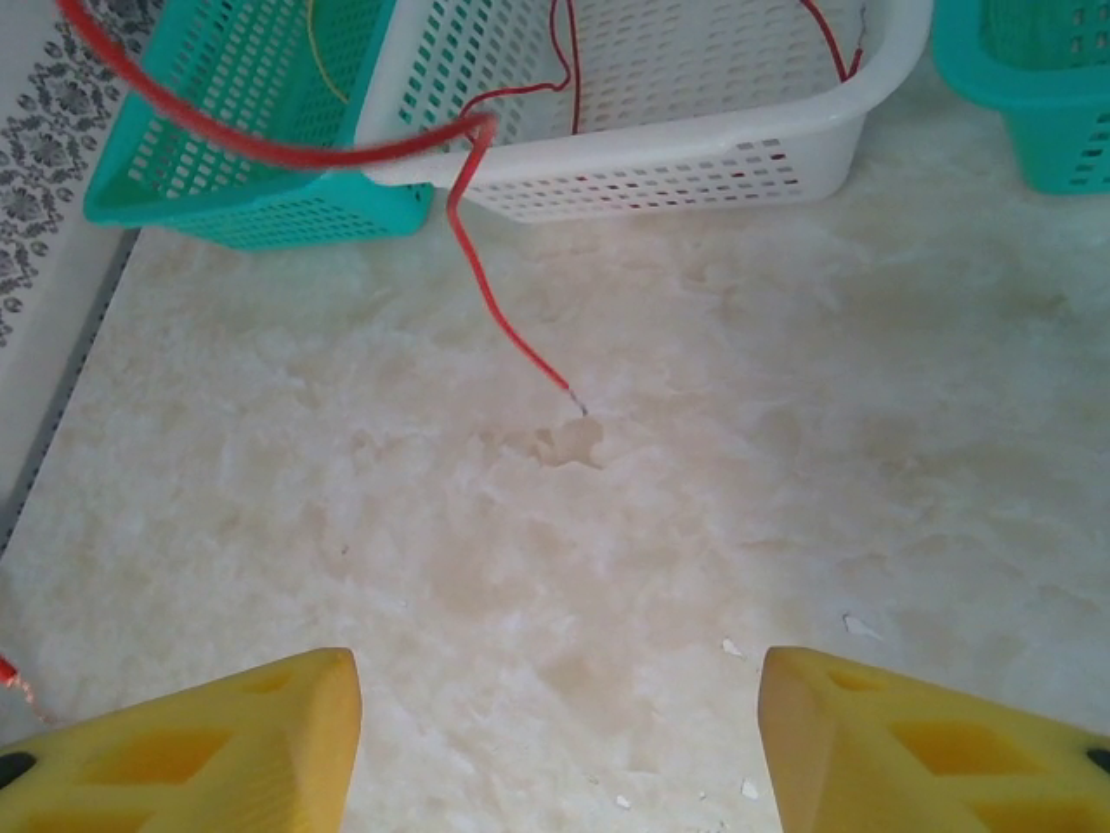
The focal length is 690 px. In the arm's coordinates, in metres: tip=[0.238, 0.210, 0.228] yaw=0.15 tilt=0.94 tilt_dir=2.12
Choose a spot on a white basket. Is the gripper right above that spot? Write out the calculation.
White basket: at (703, 125)
Spot straight below the gripper: (809, 693)
Offset right in the picture ≈ 0.005 m, after correcting for the viewing angle (in raw pixels, the point is left of the landing spot)
Offset up in the picture ≈ 0.195 m
Picture right, in the arm's axes = (cos(yaw), sin(yaw)) = (cos(0.15), sin(0.15)) = (0.989, 0.149)
Picture up, in the arm's axes = (-sin(yaw), cos(yaw)) = (-0.149, 0.989)
Move = offset right × picture right + offset up × picture up = 0.005 × (0.989, 0.149) + 0.195 × (-0.149, 0.989) = (-0.024, 0.194) m
New position = tip + move = (0.238, 0.210) + (-0.024, 0.194) = (0.214, 0.404) m
Distance to move = √((-0.024)² + 0.194²) = 0.195 m
Lined up (within 0.02 m)? 0.195 ≥ 0.02, so no
